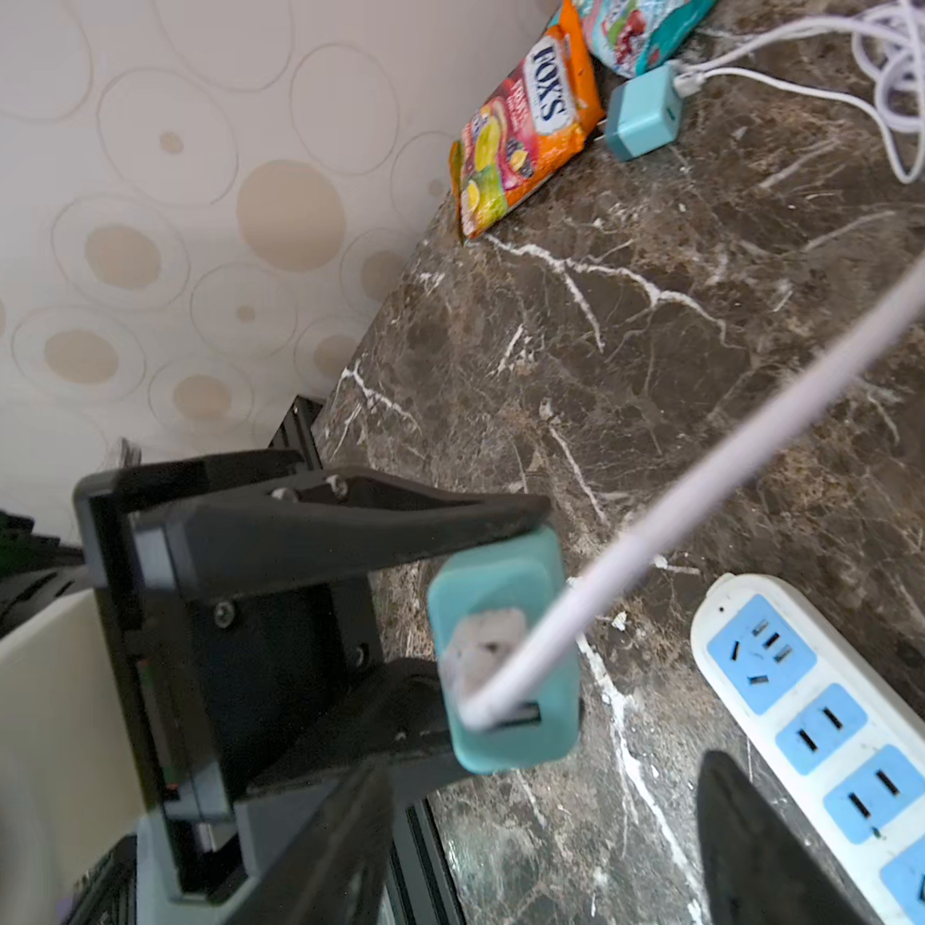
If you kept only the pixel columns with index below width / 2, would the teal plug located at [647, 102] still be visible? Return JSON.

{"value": "no"}

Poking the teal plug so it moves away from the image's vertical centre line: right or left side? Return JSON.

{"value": "left"}

